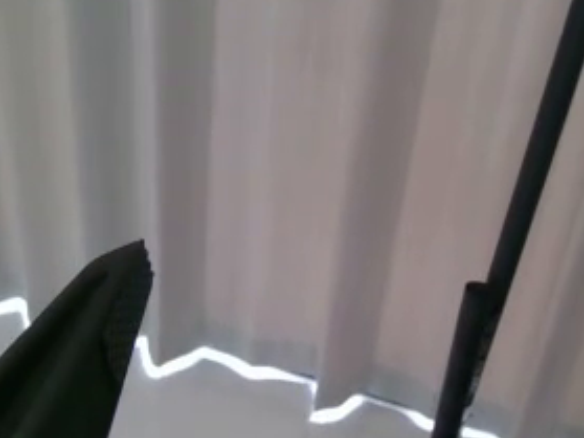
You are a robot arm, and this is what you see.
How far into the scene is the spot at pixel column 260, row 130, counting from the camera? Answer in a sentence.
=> The depth is 1.34 m.
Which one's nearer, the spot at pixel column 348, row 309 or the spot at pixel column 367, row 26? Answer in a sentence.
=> The spot at pixel column 367, row 26 is closer to the camera.
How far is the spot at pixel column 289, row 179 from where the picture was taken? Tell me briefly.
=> Around 1.35 m.
